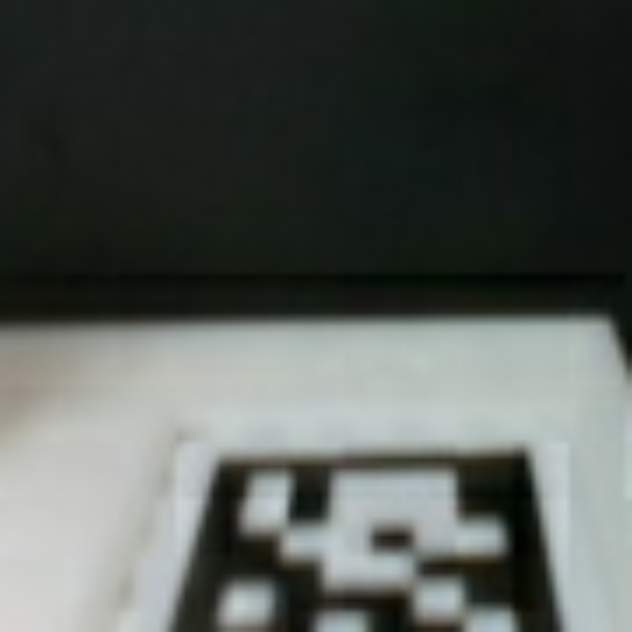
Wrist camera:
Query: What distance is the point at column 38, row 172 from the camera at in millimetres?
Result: 90 mm
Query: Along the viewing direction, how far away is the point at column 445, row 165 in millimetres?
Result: 88 mm
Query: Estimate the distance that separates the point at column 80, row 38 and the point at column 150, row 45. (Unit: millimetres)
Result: 5 mm
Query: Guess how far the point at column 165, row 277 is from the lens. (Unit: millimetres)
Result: 90 mm
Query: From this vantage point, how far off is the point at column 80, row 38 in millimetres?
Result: 88 mm
